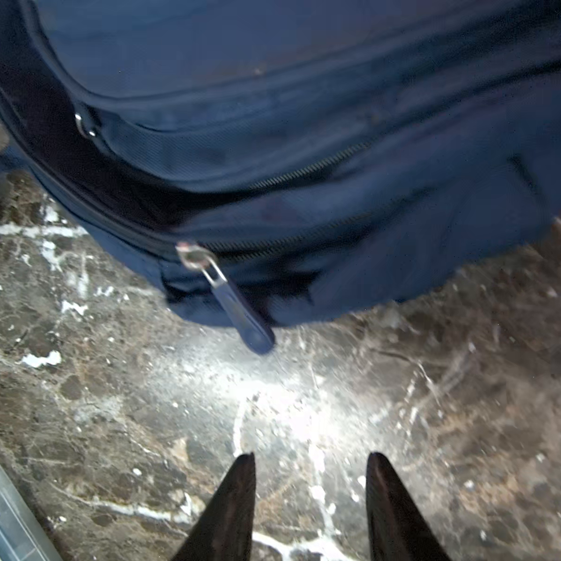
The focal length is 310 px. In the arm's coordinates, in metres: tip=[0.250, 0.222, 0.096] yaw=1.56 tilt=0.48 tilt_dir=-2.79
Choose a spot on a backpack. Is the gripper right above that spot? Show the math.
Backpack: pixel (300, 97)
Spot straight below the gripper: (334, 381)
Gap right in the picture ≈ -0.008 m
Gap up in the picture ≈ 0.114 m
Picture right, in the arm's axes = (cos(yaw), sin(yaw)) = (cos(1.56), sin(1.56)) = (0.011, 1.000)
Picture up, in the arm's axes = (-sin(yaw), cos(yaw)) = (-1.000, 0.011)
Move = gap right × picture right + gap up × picture up = -0.008 × (0.011, 1.000) + 0.114 × (-1.000, 0.011) = (-0.114, -0.007) m
Goal = tip + move = (0.250, 0.222) + (-0.114, -0.007) = (0.136, 0.215) m
Distance to move = √((-0.114)² + (-0.007)²) = 0.114 m
Lined up (within 0.02 m)? 0.114 ≥ 0.02, so no
